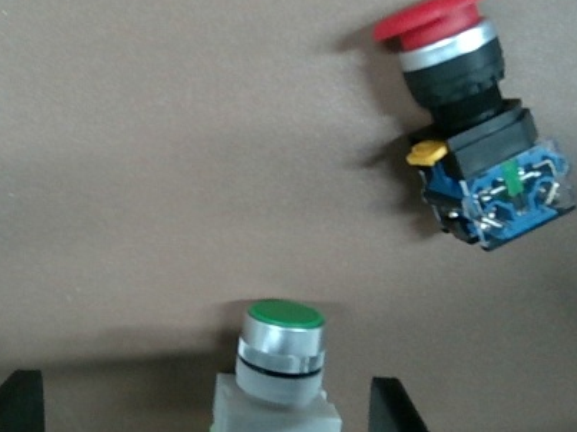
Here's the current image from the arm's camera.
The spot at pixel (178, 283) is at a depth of 18.4 cm.
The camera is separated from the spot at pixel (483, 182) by 17.0 cm.
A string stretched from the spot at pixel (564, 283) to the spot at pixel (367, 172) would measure 8.8 cm.
